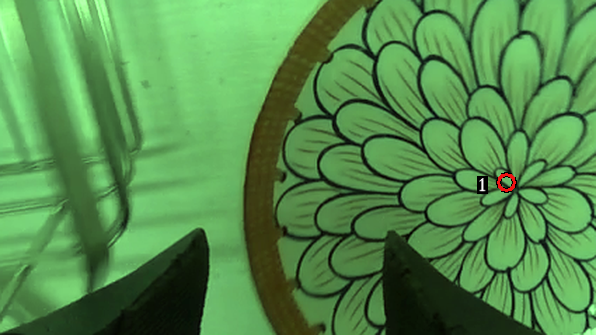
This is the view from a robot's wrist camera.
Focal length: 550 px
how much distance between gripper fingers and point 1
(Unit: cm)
Measured from the fingertips, point 1 is 10.7 centimeters away.

